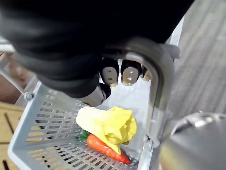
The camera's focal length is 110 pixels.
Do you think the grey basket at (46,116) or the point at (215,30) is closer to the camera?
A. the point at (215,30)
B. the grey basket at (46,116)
B.
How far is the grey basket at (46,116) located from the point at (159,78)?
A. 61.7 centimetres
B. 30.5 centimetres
B.
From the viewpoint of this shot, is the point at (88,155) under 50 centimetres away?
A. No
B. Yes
B.
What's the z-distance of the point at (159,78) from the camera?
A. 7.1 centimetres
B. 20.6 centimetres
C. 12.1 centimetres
A.
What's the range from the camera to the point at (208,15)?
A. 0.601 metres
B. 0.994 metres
A.
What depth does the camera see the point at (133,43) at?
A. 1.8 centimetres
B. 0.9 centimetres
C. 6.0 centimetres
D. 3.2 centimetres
C.
